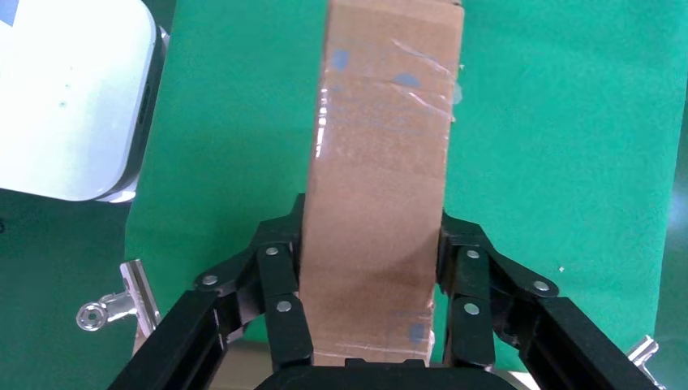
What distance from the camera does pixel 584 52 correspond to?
356mm

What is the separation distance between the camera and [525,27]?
13.96 inches

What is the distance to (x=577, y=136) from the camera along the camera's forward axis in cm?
35.2

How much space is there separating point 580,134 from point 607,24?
118 mm

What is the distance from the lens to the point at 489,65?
0.352 metres

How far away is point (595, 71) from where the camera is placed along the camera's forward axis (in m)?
0.355

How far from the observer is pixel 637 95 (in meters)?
0.356

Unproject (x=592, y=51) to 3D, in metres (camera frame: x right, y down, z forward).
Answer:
(0.250, -0.150, 0.356)

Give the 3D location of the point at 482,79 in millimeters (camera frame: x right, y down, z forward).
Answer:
(136, -119, 352)

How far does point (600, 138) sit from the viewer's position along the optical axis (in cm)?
35.3

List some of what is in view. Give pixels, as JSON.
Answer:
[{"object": "cardboard box", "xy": [386, 171]}]

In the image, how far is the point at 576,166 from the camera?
1.153ft

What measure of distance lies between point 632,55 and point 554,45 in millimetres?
82
